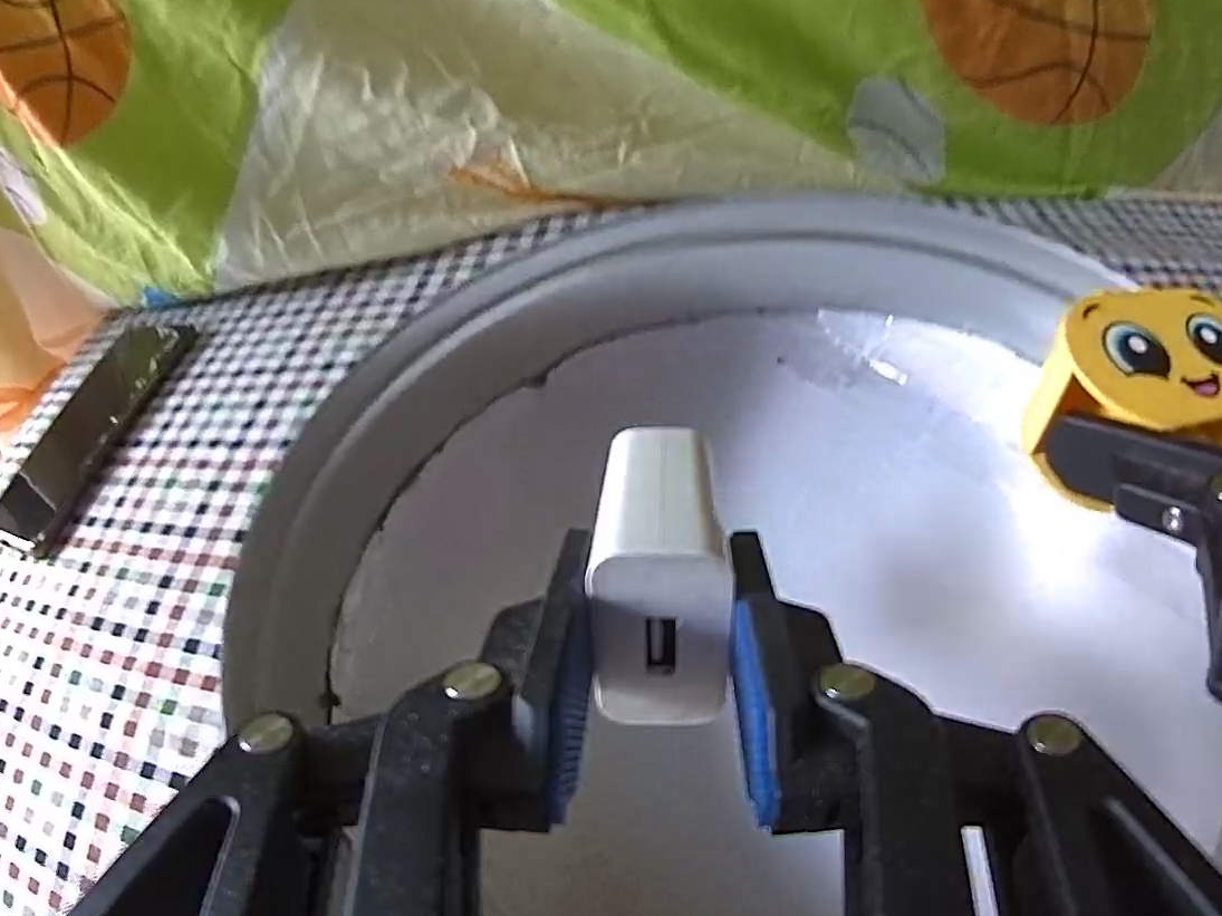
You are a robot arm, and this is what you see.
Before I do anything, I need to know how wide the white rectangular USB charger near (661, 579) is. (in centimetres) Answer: 2.2cm
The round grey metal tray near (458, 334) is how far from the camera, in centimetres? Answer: 21.2cm
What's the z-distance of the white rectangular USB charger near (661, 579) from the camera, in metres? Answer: 0.097m
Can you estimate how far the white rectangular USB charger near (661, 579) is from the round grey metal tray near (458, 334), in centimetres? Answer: 13.9cm
